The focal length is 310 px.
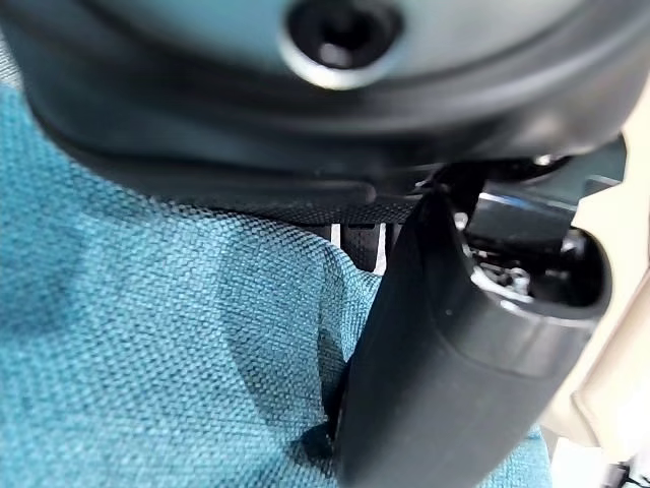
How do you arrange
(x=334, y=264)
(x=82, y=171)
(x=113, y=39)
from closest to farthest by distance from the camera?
1. (x=113, y=39)
2. (x=82, y=171)
3. (x=334, y=264)

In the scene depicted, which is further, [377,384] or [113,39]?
[377,384]

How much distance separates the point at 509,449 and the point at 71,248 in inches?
4.03

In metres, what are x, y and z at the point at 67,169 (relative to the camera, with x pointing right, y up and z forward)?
(-0.058, 0.018, 0.065)

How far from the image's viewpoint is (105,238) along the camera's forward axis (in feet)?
0.214

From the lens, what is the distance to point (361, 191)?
0.214 ft

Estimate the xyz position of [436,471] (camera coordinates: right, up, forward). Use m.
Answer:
(0.022, -0.050, 0.072)

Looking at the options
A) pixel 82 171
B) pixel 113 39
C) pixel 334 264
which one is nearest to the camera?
pixel 113 39

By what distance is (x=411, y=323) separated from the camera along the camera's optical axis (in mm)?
64

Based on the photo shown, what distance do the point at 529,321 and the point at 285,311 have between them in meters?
0.053

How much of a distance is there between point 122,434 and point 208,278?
0.033 m

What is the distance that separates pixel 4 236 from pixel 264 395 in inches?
2.40

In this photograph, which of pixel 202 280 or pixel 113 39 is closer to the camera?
pixel 113 39

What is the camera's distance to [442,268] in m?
0.059

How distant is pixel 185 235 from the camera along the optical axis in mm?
72

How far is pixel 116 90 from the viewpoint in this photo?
4.9 centimetres

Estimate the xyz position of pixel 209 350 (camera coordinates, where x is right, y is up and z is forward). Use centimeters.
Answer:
(-2.9, -2.1, 6.9)

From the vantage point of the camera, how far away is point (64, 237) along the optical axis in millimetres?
62

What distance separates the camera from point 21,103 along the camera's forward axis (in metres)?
0.060

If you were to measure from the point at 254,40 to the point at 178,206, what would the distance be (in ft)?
0.140

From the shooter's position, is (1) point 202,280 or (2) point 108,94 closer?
(2) point 108,94

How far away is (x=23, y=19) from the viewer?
4.5 cm

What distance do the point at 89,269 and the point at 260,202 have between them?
37 mm
